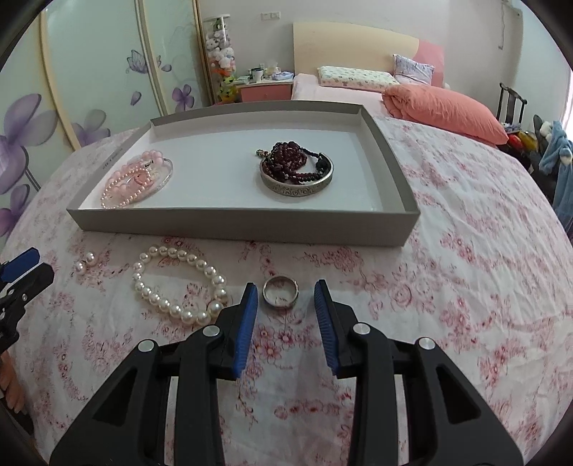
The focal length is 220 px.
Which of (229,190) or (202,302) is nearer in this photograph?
(202,302)

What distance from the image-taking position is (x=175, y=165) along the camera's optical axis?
23.4 cm

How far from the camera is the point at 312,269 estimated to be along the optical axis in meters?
0.141

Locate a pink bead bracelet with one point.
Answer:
(134, 179)

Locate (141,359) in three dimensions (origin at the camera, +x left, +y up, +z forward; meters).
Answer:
(0.051, -0.045, 0.056)

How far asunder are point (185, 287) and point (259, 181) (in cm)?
11.5

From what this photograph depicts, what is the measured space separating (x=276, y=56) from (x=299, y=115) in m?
2.041

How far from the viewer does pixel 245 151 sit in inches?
9.30

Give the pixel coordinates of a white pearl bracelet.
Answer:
(178, 283)

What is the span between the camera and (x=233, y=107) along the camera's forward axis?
273 mm

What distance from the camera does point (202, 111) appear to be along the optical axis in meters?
0.278

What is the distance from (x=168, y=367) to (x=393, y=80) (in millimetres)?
2054

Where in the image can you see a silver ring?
(280,291)

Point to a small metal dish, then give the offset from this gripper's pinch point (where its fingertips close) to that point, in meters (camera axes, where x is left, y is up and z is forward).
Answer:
(297, 184), offset (-0.008, 0.077, 0.057)

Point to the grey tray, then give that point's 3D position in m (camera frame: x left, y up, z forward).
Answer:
[236,220], at (0.032, 0.007, 0.137)

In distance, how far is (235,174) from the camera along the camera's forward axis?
21.0cm

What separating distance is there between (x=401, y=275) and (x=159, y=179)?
251 mm

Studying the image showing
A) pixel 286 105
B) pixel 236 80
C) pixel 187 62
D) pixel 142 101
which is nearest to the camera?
pixel 286 105

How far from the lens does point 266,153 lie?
0.741ft

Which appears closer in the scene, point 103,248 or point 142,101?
point 103,248

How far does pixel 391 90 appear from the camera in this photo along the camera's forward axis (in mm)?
1050

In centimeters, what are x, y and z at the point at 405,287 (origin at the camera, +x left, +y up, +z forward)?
(-7.8, -3.6, 12.8)
